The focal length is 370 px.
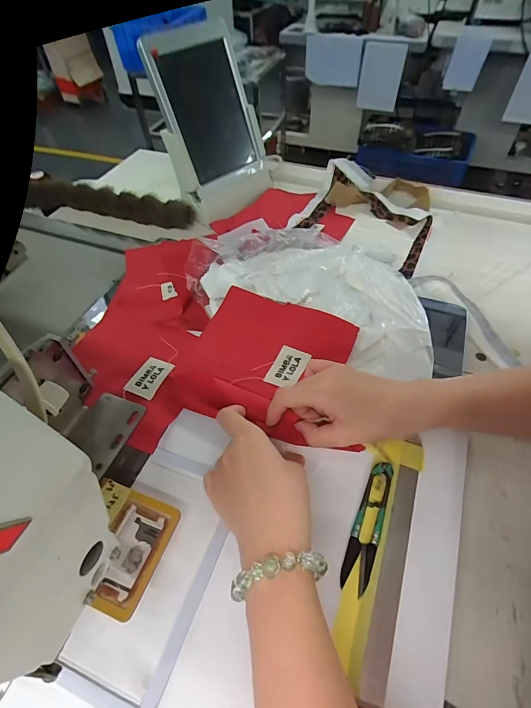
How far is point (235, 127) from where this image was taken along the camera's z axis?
1.908 feet

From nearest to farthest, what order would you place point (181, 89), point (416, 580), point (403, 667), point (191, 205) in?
point (403, 667)
point (416, 580)
point (181, 89)
point (191, 205)

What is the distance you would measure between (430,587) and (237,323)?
0.313 m

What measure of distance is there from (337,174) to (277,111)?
1952 mm

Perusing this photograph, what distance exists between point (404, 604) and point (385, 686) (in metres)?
0.054

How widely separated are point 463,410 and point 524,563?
0.137 metres

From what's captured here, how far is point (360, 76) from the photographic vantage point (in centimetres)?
184.0

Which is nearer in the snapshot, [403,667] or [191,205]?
[403,667]

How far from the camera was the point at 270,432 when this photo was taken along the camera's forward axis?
35.2 cm

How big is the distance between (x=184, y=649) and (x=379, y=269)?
0.428 metres

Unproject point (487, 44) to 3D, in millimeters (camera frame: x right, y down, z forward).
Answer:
(1240, -1728, 2056)

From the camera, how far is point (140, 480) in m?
0.340

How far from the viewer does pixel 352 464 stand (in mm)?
343

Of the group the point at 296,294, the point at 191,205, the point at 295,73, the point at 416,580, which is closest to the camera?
the point at 416,580

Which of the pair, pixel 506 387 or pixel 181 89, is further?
pixel 181 89

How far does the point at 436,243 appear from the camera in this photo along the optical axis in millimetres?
582

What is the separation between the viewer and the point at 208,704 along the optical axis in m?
0.245

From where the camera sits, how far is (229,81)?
54.2cm

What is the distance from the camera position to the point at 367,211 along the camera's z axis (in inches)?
24.90

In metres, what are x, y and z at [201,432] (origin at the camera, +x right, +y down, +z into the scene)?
(-0.064, 0.078, 0.366)

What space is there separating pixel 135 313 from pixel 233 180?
302mm

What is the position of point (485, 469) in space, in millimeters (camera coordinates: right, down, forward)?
(208, 110, 348)

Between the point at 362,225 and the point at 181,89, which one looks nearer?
the point at 181,89
